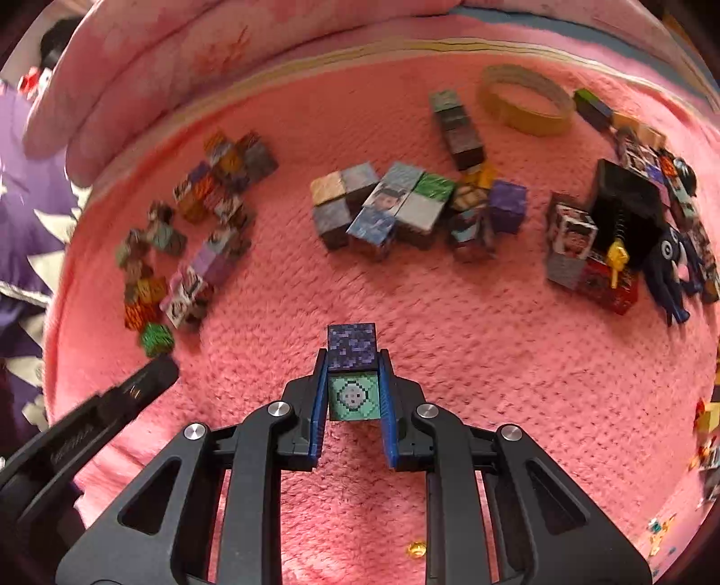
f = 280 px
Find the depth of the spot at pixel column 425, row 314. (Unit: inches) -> 5.6
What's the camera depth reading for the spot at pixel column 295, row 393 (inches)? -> 3.5
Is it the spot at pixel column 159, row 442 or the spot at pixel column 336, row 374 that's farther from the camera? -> spot at pixel column 159, row 442
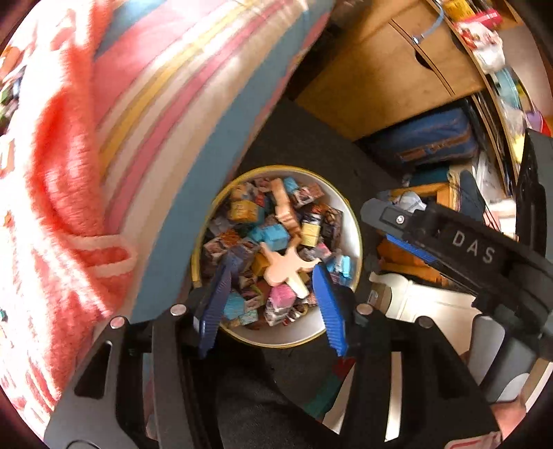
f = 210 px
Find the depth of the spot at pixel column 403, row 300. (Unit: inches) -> 28.3
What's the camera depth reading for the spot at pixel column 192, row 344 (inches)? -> 2.4
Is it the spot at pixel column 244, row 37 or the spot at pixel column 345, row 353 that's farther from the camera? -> spot at pixel column 244, row 37
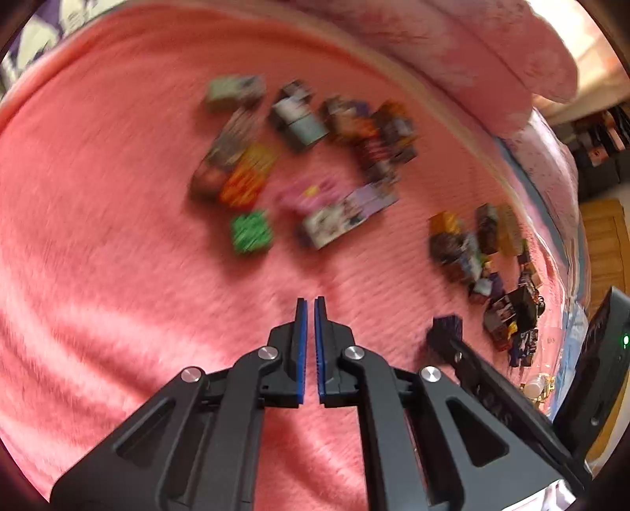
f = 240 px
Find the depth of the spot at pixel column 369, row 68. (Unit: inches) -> 9.4
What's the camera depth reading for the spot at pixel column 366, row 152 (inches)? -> 7.5
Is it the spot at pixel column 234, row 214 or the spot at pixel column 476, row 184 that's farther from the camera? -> spot at pixel column 476, row 184
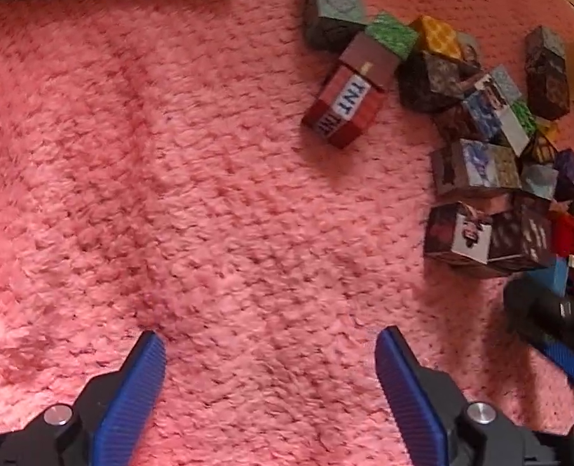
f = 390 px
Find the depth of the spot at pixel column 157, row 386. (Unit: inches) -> 4.1
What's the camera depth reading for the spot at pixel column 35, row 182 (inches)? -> 4.3
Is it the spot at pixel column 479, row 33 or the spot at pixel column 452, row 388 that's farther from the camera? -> spot at pixel column 479, row 33
